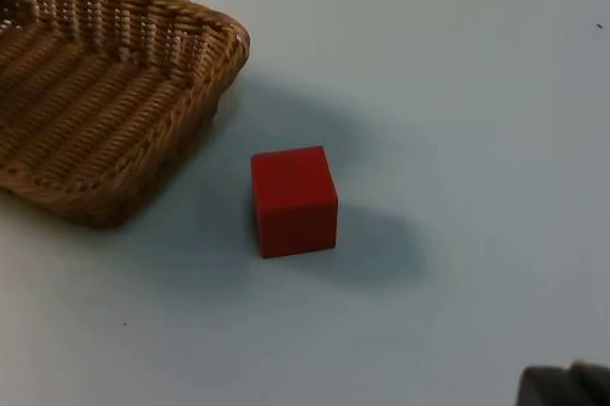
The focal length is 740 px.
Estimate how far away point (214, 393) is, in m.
0.427
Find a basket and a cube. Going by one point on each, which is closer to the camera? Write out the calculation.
Basket: pixel (55, 73), depth ~ 61.7 cm
Cube: pixel (294, 201), depth ~ 45.9 cm
Comparison: 45.9 < 61.7
Closer: cube
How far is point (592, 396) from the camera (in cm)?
10.6
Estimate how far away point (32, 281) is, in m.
0.484
